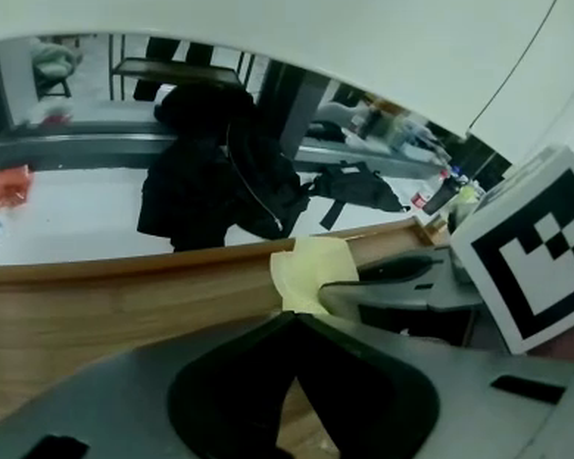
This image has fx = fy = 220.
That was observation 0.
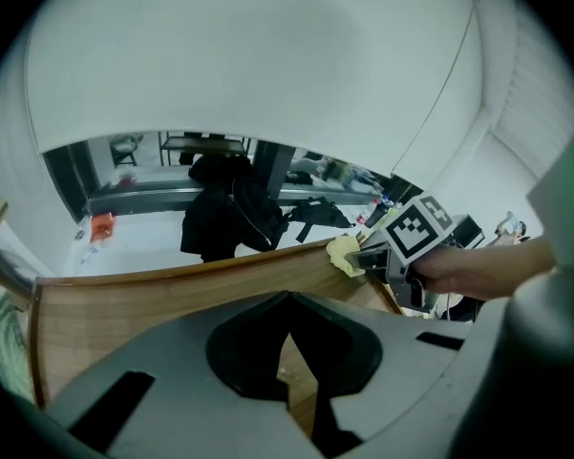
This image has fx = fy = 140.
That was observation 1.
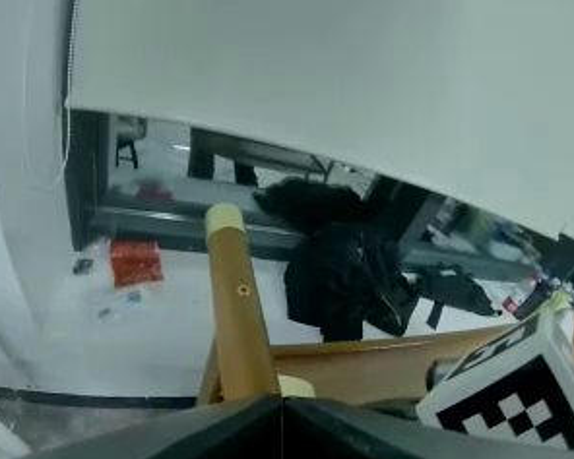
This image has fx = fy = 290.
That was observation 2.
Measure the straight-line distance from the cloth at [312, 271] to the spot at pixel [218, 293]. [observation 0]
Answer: 0.08 m.
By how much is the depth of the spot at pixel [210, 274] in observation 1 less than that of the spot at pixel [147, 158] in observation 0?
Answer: 0.33 m.
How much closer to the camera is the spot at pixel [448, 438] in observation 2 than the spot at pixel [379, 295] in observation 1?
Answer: 0.20 m.
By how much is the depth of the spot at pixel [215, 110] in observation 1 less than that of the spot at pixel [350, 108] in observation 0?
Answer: 0.88 m.
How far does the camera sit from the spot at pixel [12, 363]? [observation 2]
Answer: 0.45 m.
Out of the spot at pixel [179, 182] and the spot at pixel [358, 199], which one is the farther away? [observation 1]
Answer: The spot at pixel [358, 199].
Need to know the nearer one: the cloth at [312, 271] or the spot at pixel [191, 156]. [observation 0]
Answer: The cloth at [312, 271].
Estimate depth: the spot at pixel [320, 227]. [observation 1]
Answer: 0.79 m.
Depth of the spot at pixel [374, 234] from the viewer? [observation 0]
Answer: 0.26 m.
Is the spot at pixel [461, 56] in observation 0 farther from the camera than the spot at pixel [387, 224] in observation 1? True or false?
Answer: True.
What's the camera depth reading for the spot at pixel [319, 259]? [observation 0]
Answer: 0.19 m.
